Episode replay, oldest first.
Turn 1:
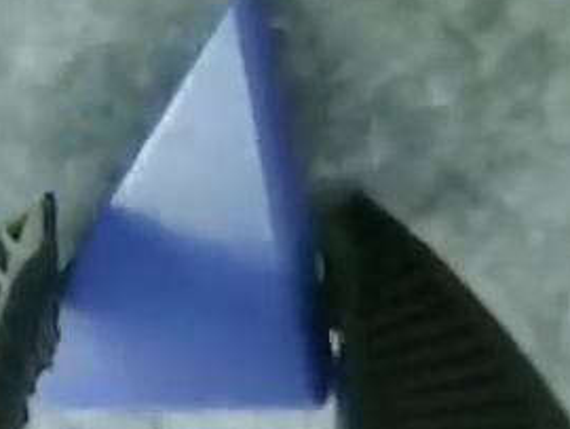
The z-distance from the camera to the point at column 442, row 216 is 0.123 m.
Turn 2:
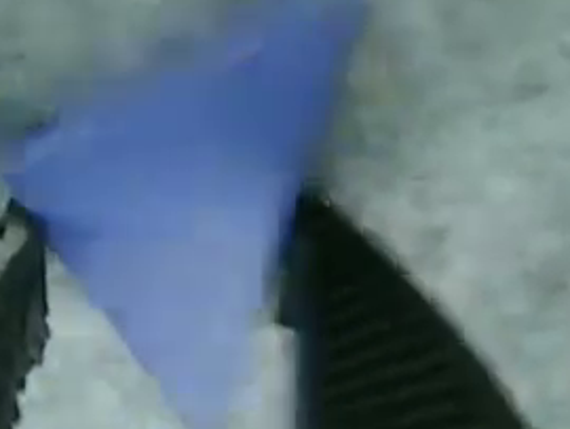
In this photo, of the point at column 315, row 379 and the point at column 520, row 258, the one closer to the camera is the point at column 315, row 379.
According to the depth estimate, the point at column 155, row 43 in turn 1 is 0.109 m from the camera.
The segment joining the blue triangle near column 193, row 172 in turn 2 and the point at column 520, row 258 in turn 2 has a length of 0.044 m.
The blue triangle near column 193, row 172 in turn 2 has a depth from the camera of 0.113 m.
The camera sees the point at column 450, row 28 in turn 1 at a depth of 0.111 m.
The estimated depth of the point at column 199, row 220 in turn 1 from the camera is 0.114 m.
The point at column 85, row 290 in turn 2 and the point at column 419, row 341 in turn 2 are 0.042 m apart.
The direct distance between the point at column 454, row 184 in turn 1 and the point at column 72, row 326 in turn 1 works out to 0.051 m.
